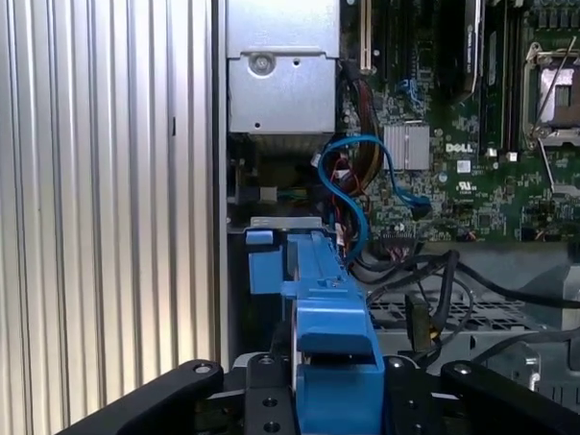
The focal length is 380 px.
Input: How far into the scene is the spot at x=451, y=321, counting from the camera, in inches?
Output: 12.9 in
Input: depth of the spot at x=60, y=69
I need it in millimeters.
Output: 375 mm
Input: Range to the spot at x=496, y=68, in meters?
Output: 0.352 m
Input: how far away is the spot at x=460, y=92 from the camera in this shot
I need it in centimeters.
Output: 31.1 cm
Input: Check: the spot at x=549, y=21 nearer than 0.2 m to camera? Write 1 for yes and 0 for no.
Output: 0
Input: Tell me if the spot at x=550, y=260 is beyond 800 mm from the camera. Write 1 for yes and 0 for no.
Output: 0
